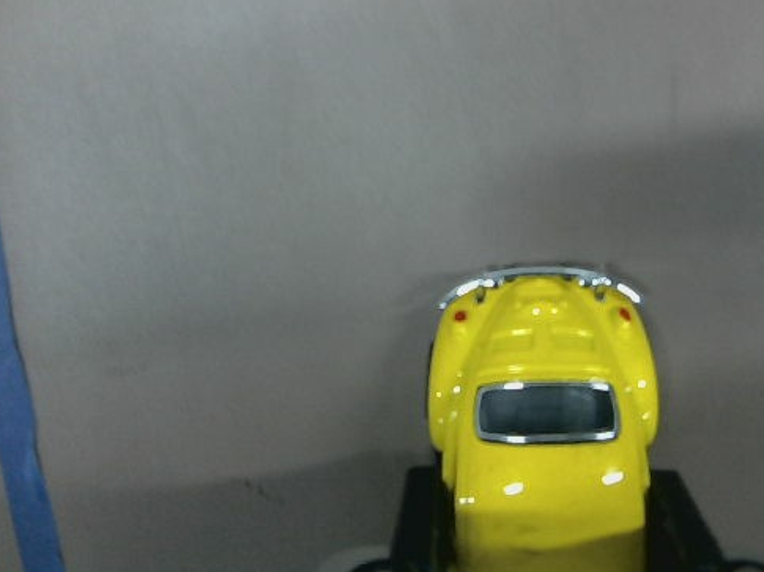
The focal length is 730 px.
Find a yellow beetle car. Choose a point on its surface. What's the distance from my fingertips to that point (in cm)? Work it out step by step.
Where the fingertips would meet: pixel (541, 513), depth: about 16.0 cm
Yellow beetle car: pixel (541, 375), depth: about 13.7 cm
Forward = object depth - fingertip depth = 13.7 - 16.0 = -2.3 cm
Right of the fingertips: about -0.2 cm
Down from the fingertips: about -3.4 cm
Total distance = sqrt(forward^2 + right^2 + down^2) = sqrt((-2.3)^2 + (-0.2)^2 + (-3.4)^2) = 4.1 cm
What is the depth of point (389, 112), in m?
0.156
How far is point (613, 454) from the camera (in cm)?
13.1
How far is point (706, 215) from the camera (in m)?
0.158
